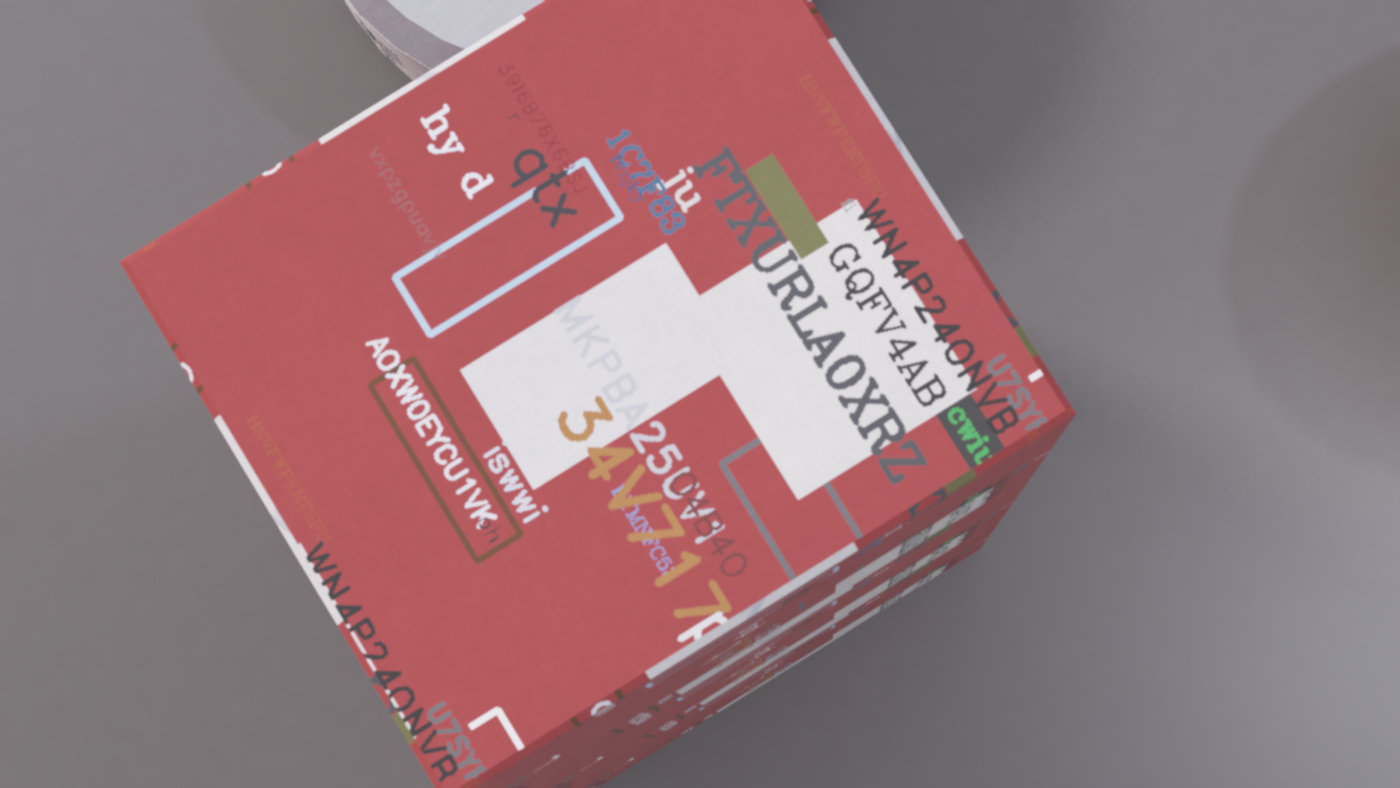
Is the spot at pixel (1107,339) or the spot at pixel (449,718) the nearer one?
the spot at pixel (449,718)
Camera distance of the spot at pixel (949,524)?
0.35 m
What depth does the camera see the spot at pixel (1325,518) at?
0.48 m
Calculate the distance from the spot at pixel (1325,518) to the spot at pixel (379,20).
0.17 m
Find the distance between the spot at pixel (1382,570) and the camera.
0.48 m
